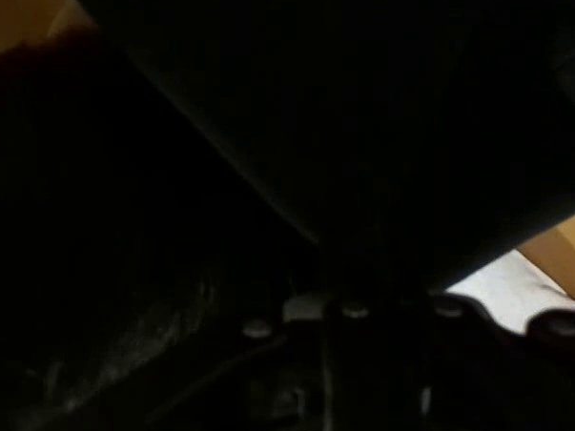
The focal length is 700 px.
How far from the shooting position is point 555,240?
1.238 metres

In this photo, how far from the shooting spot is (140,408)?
0.099 m

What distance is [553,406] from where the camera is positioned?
0.096 meters

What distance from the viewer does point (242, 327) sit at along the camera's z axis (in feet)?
0.389

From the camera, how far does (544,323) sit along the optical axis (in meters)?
0.127

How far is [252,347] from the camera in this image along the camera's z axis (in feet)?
0.385
